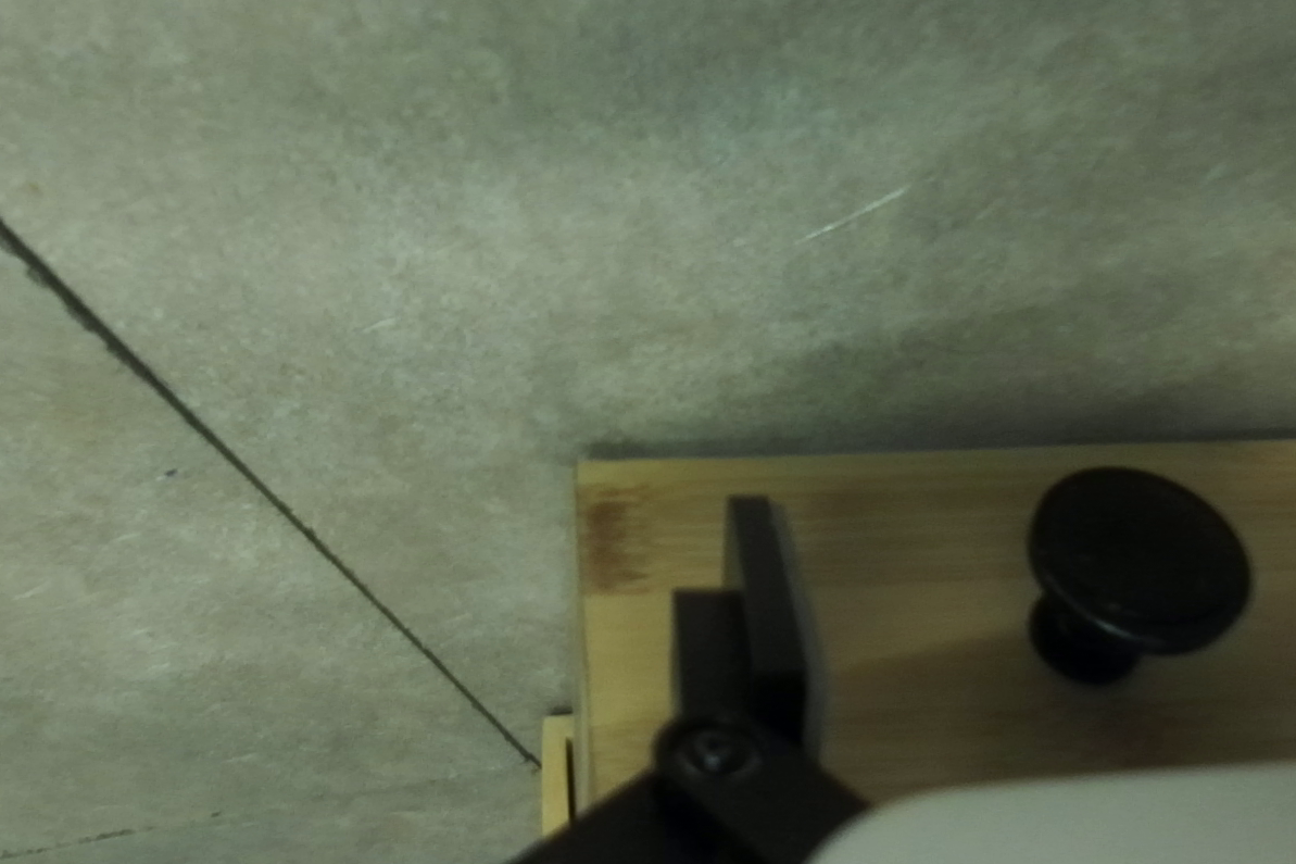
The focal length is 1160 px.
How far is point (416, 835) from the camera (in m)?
0.359
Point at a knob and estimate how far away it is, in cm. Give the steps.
Position in the image: (1140, 560)
Opposite edges: (1035, 577), (1250, 570)
Size in the image = sqrt((1250 - 1035)^2 + (577 - 570)^2) = 215 px
Real size: about 3.0 cm
Depth = focal length * real size / size in the image = 1160 * 3.0 / 215 = 16.2 cm
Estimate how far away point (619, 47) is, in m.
0.142
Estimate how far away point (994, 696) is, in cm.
17.4
